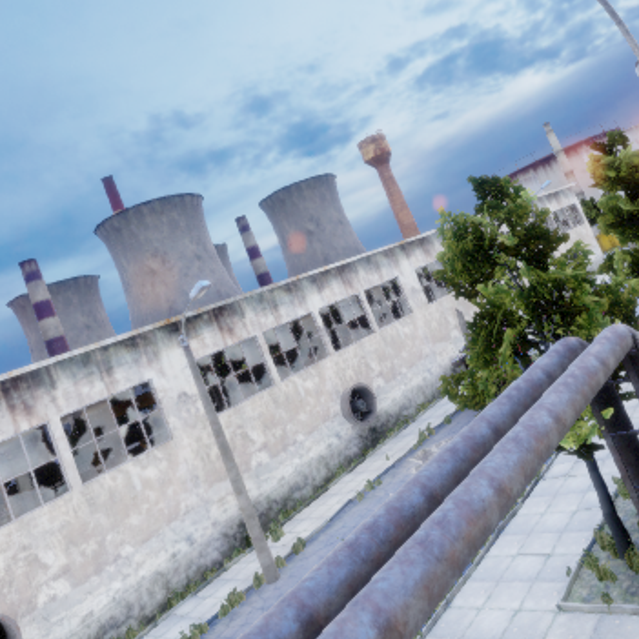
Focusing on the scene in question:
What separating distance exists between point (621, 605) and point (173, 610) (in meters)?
16.5

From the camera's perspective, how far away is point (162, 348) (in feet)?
86.3

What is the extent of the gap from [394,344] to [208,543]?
1547 centimetres

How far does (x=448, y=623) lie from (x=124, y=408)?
24.8 metres

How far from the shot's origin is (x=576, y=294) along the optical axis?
12219mm

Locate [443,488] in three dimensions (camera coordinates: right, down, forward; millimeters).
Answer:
(1624, 2097, 7787)

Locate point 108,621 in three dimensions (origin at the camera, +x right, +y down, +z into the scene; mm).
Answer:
(-6993, 9985, 22828)

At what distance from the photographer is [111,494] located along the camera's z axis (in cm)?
2376

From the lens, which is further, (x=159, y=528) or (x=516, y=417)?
(x=159, y=528)

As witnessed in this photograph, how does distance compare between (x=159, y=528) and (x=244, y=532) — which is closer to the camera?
(x=159, y=528)

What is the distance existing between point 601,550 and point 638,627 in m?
2.87

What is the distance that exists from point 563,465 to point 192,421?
1501 centimetres

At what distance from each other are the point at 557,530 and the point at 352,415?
15.9 meters

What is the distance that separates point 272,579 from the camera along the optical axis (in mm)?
21878

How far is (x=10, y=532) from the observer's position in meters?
21.5

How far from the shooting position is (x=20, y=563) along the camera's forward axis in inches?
847

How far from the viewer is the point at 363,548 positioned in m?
6.81

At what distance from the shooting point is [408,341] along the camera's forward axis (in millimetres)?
37023

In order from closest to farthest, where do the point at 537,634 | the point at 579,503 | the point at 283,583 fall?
1. the point at 537,634
2. the point at 579,503
3. the point at 283,583

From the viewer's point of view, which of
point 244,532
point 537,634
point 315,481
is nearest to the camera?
point 537,634

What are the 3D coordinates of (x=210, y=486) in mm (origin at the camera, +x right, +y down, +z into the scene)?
(-4333, 6653, 26297)

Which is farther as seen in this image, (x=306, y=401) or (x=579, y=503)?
(x=306, y=401)

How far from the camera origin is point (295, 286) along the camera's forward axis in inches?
1262
